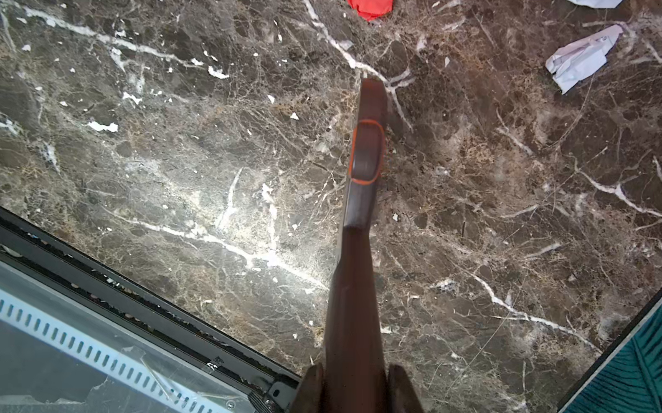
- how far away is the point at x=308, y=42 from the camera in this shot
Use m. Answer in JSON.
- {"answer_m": 0.292}
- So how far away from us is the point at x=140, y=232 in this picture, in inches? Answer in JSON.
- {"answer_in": 13.4}
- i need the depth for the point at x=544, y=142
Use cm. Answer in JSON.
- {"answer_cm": 28.7}
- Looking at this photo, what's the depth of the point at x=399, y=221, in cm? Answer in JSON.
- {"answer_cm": 31.4}
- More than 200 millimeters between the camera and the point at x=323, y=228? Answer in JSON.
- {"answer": true}
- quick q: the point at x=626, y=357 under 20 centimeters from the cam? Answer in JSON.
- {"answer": false}
